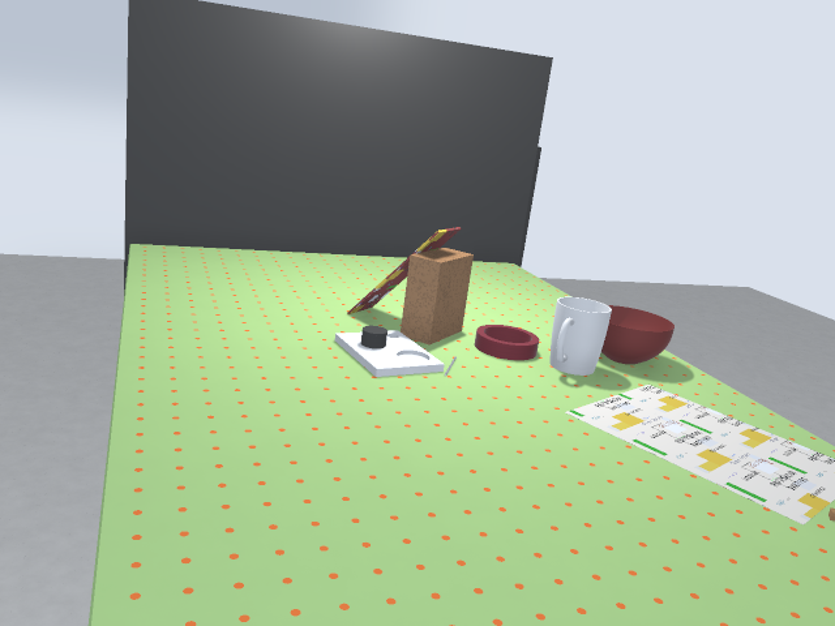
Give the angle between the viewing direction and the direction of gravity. 74°.
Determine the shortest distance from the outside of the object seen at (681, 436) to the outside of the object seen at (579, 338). 6.6 cm.
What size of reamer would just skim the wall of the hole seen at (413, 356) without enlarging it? 4.7 cm.
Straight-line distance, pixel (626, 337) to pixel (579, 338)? 9.3 cm.
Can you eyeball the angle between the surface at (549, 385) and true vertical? 90°.
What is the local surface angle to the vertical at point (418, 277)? 0°.
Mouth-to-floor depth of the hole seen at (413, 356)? 0.6 cm.
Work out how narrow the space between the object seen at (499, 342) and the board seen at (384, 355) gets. 10.4 cm.
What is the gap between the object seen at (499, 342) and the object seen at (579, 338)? 2.2 cm.
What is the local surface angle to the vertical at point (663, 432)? 90°.
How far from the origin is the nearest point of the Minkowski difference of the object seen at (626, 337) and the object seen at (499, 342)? 8.3 cm.
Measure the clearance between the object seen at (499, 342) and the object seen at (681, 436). 15.1 cm.
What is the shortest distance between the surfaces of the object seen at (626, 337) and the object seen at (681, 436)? 5.5 cm.
